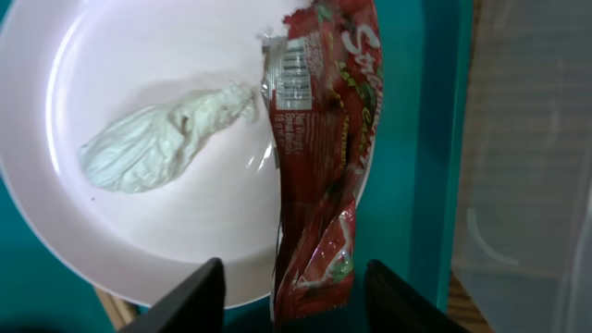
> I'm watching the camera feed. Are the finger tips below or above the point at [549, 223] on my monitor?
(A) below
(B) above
(A) below
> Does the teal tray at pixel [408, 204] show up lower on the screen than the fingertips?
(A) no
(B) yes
(A) no
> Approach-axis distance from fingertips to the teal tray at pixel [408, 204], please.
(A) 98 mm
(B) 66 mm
(B) 66 mm
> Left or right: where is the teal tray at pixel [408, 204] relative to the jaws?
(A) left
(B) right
(B) right
